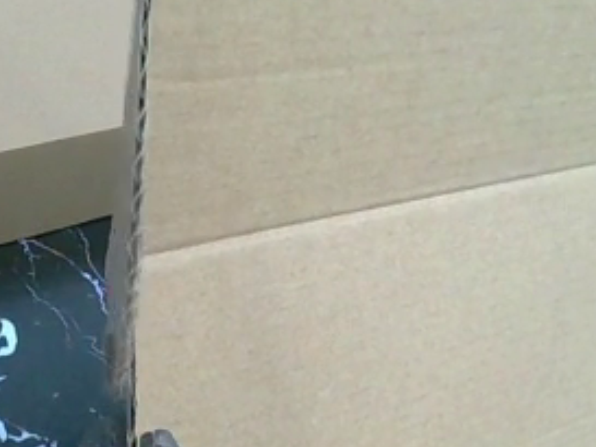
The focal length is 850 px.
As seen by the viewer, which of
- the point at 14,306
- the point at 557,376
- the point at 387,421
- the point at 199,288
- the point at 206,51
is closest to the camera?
the point at 206,51

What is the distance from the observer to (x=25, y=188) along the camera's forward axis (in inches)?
15.27

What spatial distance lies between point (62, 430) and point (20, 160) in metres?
0.122

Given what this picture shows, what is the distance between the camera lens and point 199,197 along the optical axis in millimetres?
155

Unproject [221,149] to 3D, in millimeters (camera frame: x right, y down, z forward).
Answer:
(-14, -13, 153)

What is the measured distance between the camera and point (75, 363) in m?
0.376

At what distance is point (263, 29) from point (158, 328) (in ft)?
0.184

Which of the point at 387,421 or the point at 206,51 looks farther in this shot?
the point at 387,421

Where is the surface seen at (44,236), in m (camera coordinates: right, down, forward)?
(-0.127, 0.006, 0.419)

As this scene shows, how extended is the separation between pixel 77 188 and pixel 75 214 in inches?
0.72

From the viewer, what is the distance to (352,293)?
19.0 centimetres

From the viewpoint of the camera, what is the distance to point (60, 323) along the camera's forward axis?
1.272 feet

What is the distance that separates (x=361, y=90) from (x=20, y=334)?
25.9 centimetres

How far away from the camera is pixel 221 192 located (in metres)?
0.158

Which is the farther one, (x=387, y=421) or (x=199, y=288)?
(x=387, y=421)

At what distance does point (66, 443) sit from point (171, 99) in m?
0.247

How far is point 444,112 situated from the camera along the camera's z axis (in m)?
0.185

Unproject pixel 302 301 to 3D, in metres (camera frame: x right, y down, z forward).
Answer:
(0.001, 0.017, 0.181)

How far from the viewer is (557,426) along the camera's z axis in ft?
0.846

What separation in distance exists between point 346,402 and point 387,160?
56 millimetres

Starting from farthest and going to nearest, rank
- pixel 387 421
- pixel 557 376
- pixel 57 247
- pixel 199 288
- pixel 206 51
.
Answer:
1. pixel 57 247
2. pixel 557 376
3. pixel 387 421
4. pixel 199 288
5. pixel 206 51

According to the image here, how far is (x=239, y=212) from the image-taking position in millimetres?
163

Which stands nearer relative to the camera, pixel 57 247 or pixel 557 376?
pixel 557 376
